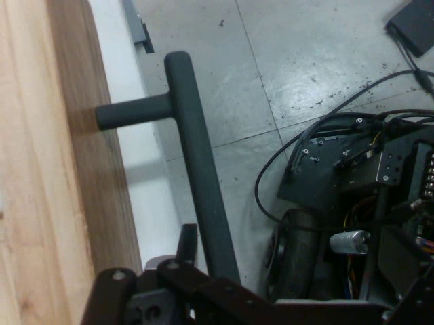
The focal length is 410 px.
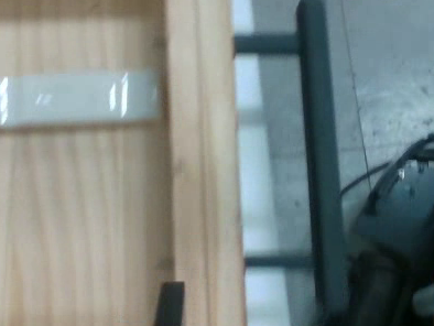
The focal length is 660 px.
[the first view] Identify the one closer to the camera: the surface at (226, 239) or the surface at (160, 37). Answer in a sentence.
In the depth comparison of the surface at (226, 239) and the surface at (160, 37), the closer one is the surface at (226, 239).
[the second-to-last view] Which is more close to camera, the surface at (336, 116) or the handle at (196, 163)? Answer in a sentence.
Between the surface at (336, 116) and the handle at (196, 163), the one closer to the camera is the handle at (196, 163).
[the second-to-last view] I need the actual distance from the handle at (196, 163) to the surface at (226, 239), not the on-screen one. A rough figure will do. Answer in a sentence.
The distance from the handle at (196, 163) to the surface at (226, 239) is 4 centimeters.
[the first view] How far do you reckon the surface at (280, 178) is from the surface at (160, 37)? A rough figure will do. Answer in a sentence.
Going straight from the surface at (280, 178) to the surface at (160, 37) covers 40 centimeters.
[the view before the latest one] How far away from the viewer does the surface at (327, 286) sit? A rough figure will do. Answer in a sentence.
The picture puts the surface at (327, 286) at a depth of 68 centimeters.
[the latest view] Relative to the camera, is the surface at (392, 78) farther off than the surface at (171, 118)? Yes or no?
yes
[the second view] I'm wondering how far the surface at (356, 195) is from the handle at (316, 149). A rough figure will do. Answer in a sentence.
The vector from the handle at (316, 149) to the surface at (356, 195) has a length of 66 centimeters.
